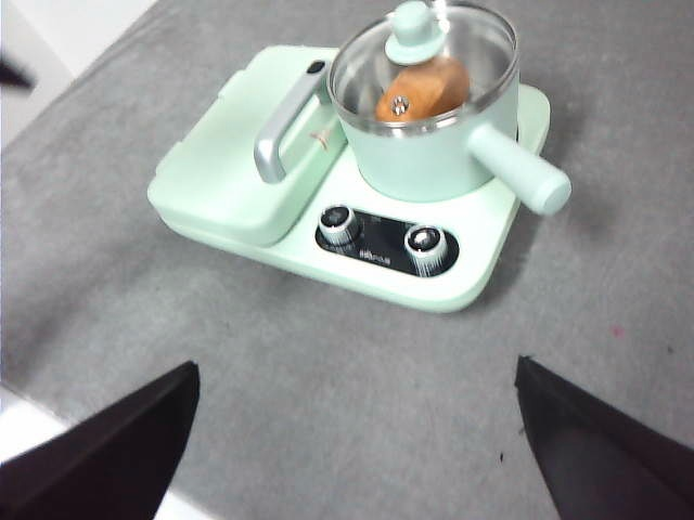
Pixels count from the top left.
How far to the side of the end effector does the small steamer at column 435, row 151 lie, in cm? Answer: Looks like 6.2 centimetres to the right.
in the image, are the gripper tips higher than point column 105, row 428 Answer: Yes.
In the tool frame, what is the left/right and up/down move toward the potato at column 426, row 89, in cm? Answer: Move the gripper 5.7 centimetres to the right and 5.7 centimetres up.
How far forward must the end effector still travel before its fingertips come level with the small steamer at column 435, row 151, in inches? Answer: Roughly 11.0 inches ahead of the tips.
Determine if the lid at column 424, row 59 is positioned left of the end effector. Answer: No.
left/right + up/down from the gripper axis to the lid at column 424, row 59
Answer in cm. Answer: To center the lid at column 424, row 59 on the tool axis, the gripper moves 5.3 centimetres to the right and 7.9 centimetres up.
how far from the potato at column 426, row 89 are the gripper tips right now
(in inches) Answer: Something like 12.6 inches.
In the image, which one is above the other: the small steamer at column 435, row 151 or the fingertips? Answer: The small steamer at column 435, row 151 appears above the fingertips in the image.
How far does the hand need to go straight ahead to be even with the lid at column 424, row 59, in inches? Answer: Something like 12.0 inches.
